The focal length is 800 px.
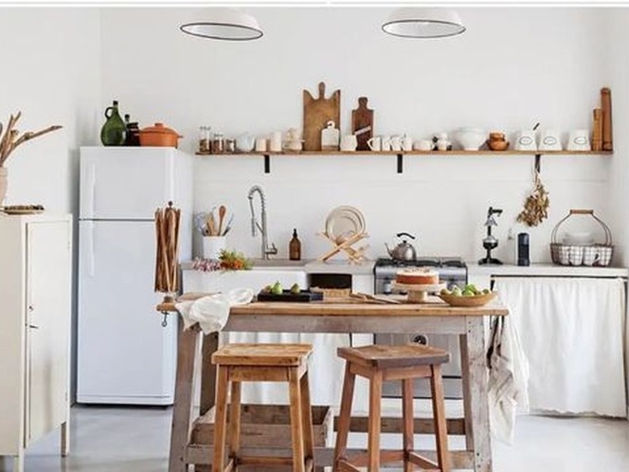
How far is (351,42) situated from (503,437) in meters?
3.29

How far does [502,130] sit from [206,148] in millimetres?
2180

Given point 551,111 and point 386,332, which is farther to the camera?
point 551,111

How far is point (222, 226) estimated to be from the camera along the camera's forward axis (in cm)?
587

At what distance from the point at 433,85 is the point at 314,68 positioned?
888mm

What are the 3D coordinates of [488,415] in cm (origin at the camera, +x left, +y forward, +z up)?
(-76, 350, -79)

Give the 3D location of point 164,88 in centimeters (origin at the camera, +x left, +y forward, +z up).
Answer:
(113, 608, 111)

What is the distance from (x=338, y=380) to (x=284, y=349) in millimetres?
2042

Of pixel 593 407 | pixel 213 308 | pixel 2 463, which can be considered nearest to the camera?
pixel 213 308

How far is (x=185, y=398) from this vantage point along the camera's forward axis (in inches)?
142

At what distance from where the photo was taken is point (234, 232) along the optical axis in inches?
239

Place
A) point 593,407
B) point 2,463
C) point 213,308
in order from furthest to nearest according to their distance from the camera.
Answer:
1. point 593,407
2. point 2,463
3. point 213,308

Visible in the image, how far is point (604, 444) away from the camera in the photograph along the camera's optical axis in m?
4.67

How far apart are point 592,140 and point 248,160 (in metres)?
2.52

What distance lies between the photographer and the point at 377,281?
207 inches

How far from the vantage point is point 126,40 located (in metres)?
6.05

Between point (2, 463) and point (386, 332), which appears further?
point (2, 463)

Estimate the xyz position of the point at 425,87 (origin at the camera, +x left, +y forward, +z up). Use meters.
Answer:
(-0.82, 5.92, 1.10)

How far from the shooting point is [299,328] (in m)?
3.55

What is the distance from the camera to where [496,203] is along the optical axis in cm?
590

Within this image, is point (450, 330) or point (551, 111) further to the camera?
point (551, 111)

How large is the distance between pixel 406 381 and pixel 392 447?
4.09 ft

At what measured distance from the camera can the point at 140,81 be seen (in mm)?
6068
